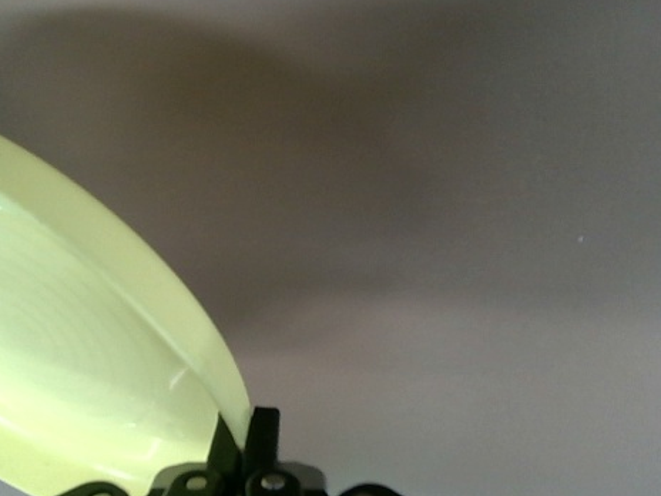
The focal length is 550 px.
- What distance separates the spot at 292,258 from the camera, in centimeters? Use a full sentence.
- Measured from the camera, the spot at 292,258 is 25.0 centimeters away.
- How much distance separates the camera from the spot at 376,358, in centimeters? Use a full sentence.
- The estimated depth of the spot at 376,358 from the camera is 28.7 centimeters.
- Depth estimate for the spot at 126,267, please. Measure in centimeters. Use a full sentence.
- The spot at 126,267 has a depth from the camera of 11.4 centimeters.
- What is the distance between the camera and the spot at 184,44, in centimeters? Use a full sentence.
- Along the camera's viewing axis, the spot at 184,44 is 19.2 centimeters out.
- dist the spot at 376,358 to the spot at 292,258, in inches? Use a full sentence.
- Going straight from the spot at 376,358 to the spot at 292,258 covers 3.0 inches.
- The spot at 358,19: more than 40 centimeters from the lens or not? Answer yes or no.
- no
